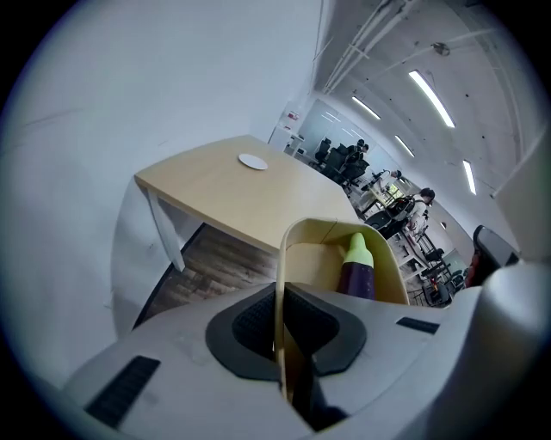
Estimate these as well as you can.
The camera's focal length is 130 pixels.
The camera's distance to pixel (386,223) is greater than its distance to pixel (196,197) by 124 centimeters.
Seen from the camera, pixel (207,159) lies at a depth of 46 centimeters.
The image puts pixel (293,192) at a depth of 59 centimeters.
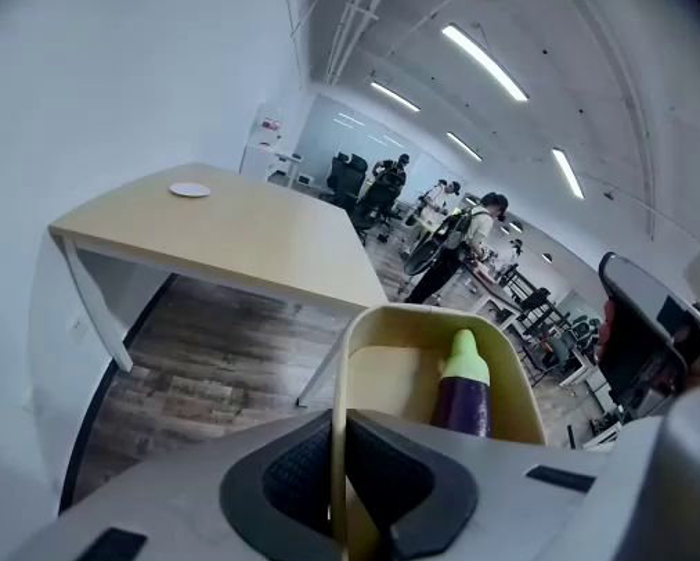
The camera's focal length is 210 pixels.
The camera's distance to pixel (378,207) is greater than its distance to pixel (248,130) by 123 centimeters.
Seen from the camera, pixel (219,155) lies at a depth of 132 centimeters.
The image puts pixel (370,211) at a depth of 293 centimeters.
